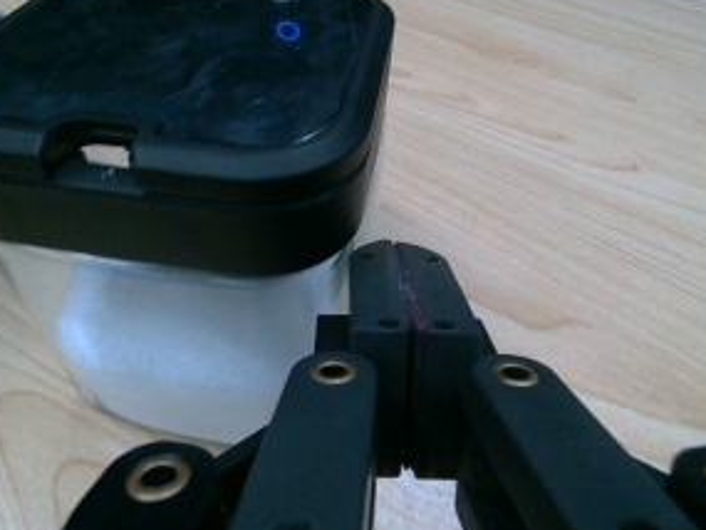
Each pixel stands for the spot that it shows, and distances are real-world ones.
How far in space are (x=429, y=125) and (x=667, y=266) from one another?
11.3 cm

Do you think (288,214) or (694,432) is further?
(694,432)

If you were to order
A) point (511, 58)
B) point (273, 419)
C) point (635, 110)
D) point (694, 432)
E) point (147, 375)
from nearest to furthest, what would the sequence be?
point (273, 419)
point (147, 375)
point (694, 432)
point (635, 110)
point (511, 58)

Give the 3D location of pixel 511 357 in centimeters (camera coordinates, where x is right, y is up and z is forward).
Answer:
(2.3, -1.3, 7.7)

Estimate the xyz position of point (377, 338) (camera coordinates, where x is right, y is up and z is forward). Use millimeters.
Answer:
(4, -11, 79)

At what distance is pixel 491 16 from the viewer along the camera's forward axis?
334 mm

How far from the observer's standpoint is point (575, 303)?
0.569 feet

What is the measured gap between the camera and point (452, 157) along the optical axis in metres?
0.227

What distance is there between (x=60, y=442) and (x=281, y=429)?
3.96 inches

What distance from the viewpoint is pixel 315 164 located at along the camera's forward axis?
0.252ft

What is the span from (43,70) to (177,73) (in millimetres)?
22

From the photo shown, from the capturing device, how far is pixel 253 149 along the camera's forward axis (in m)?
0.076

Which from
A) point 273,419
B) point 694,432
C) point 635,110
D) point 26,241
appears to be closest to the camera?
point 273,419

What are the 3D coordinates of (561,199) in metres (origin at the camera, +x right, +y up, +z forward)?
(0.081, 0.026, 0.210)

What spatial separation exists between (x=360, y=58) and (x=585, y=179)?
15.3 centimetres

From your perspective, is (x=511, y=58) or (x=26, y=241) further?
(x=511, y=58)

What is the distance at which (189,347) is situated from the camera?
0.113 m

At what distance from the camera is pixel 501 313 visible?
16.9cm

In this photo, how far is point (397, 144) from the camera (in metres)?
0.232

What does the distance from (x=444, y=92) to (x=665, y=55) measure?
142 mm

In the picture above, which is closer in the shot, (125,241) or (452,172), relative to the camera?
(125,241)

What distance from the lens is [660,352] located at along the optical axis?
161 millimetres

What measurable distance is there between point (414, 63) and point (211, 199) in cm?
23.6
